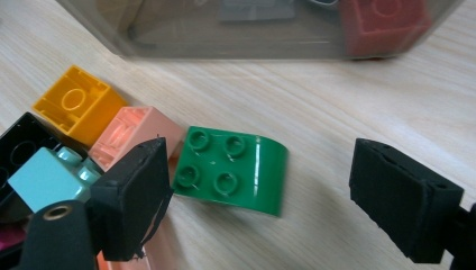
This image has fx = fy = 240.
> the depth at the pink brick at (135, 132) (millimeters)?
98 mm
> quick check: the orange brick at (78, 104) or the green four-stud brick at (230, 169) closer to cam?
the green four-stud brick
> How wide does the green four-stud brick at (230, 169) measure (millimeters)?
31 mm
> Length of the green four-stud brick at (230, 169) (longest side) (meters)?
0.05 m
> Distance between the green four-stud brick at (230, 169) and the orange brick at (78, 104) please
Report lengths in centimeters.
9 cm
